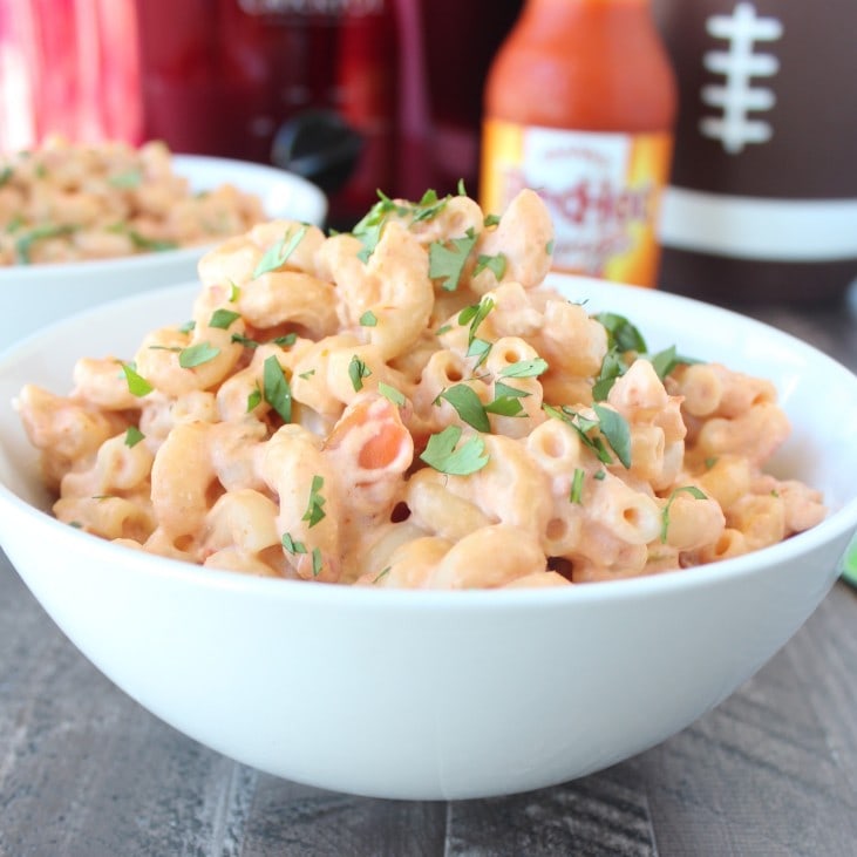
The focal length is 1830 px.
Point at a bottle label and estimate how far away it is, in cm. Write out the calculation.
Pixel: (585, 192)
Opposite edges: (484, 131), (658, 244)
Size in pixels = √((658 − 484)² + (244 − 131)²) = 207 px
True size ≈ 6.5 cm
Distance = focal length × true size / size in pixels = 1830 × 6.5 / 207 = 57.5 cm
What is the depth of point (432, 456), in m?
0.315
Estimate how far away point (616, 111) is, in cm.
55.9
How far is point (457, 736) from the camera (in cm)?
29.2
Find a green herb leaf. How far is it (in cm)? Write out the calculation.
Pixel: (454, 455)
Opposite edges: (424, 449), (487, 457)
Size in pixels = √((487 − 424)² + (457 − 449)²) = 64 px
True size ≈ 1.1 cm
Distance = focal length × true size / size in pixels = 1830 × 1.1 / 64 = 31.5 cm
